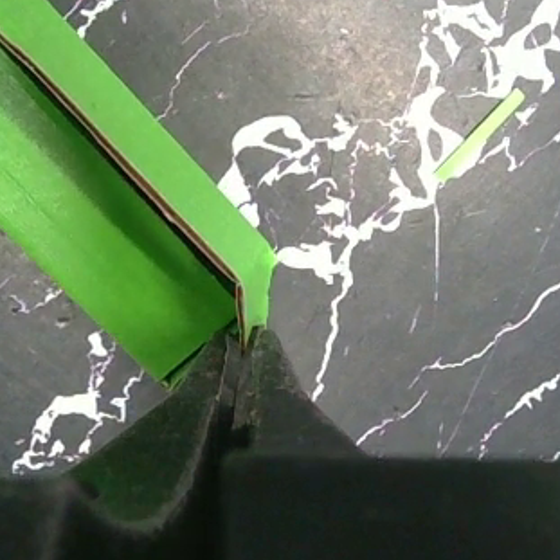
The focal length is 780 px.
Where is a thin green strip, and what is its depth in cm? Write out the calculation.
Position in the image: (452, 166)
Edges: (439, 182), (523, 93)
Apparent size = √((523 - 439)² + (182 - 93)²) = 122 px
True size ≈ 3.6 cm
Depth = focal length × true size / apparent size = 780 × 3.6 / 122 = 23.0 cm
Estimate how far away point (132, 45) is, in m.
0.212
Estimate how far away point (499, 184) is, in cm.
23.8
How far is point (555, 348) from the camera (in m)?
0.258
